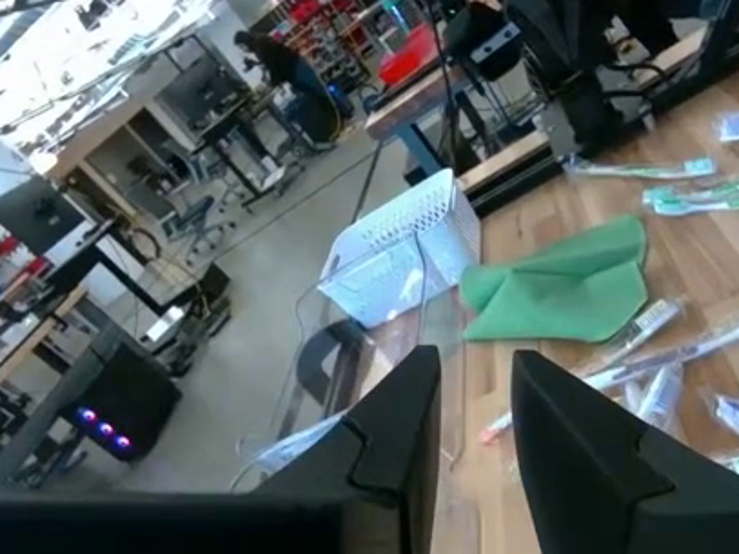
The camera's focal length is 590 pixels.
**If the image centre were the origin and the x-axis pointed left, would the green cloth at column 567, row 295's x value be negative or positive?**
Negative

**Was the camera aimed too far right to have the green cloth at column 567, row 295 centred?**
No

